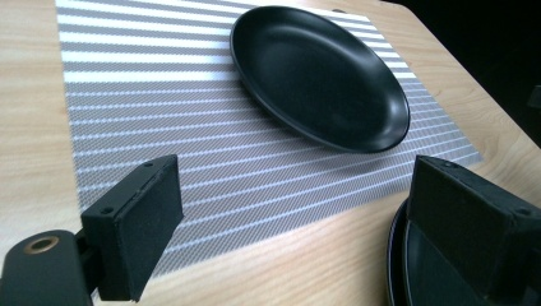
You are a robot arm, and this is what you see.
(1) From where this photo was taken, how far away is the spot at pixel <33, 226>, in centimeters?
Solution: 15
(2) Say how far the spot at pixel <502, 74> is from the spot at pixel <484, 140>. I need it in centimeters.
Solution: 81
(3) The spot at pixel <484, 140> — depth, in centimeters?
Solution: 41
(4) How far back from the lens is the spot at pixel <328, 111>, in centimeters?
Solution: 29
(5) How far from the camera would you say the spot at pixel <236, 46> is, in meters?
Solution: 0.26
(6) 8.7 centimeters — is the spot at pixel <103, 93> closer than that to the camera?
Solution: no
